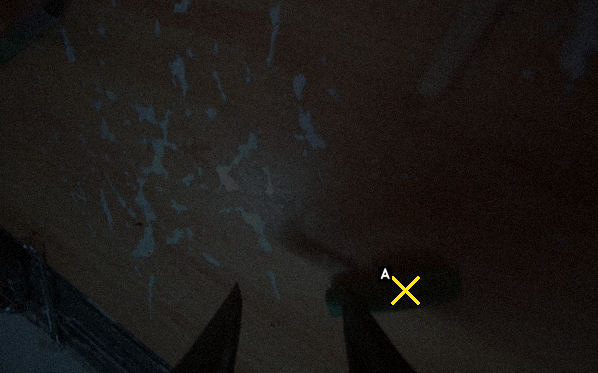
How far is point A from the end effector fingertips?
51 mm.
